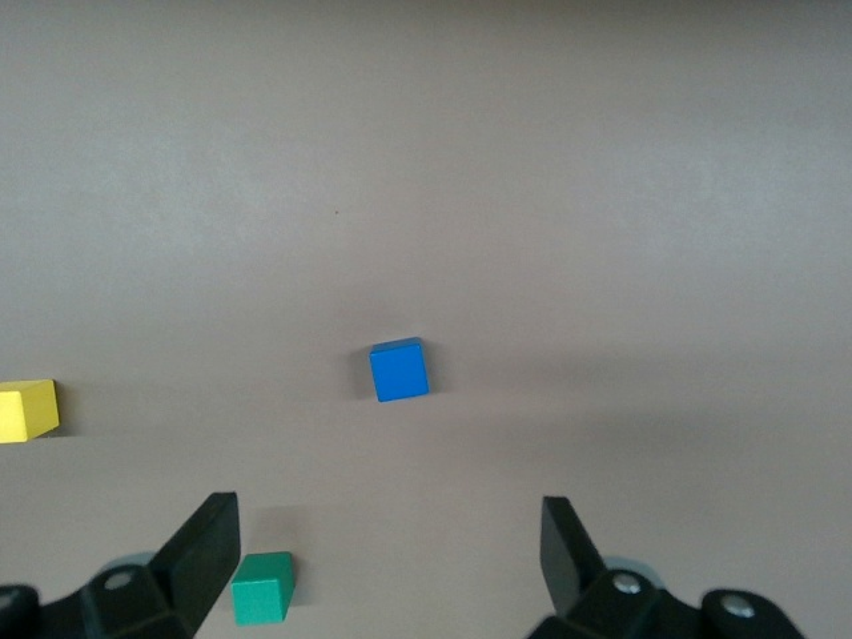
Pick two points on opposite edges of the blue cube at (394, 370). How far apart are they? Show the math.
Actual span ≈ 5.3 cm
Endpoints: (371, 375), (426, 365)
Apparent span = √((426 - 371)² + (375 - 365)²) = 56 px
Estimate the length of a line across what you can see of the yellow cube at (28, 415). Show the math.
Actual span ≈ 5.7 cm
Endpoints: (26, 381), (31, 440)
Apparent span = √((31 - 26)² + (440 - 381)²) = 59 px
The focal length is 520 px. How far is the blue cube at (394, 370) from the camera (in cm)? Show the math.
Distance = focal length × actual span / apparent span = 520 × 5.3 / 56 = 49.2 cm
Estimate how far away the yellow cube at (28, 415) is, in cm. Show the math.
Distance = focal length × actual span / apparent span = 520 × 5.7 / 59 = 50.2 cm
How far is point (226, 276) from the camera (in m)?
0.520
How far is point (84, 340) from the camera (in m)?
0.521
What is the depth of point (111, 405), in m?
0.531
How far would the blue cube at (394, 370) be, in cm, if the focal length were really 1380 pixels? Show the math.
Distance = focal length × actual span / apparent span = 1380 × 5.3 / 56 = 130.6 cm
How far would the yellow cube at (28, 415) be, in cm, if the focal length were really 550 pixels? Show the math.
Distance = focal length × actual span / apparent span = 550 × 5.7 / 59 = 53.1 cm
